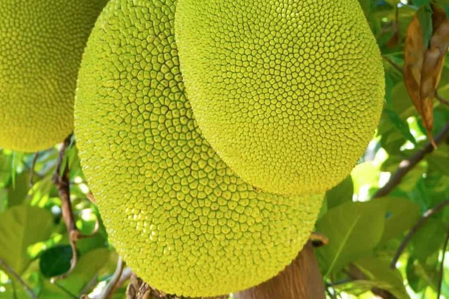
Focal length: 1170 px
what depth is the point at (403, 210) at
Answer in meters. 1.864 meters
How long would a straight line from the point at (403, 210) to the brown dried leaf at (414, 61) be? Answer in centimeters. 54.5 centimeters
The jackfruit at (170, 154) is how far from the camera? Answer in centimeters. 126.6 centimeters
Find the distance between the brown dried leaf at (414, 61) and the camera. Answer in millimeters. 1387 millimeters
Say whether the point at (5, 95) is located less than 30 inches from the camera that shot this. No
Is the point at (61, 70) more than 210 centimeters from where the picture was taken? No
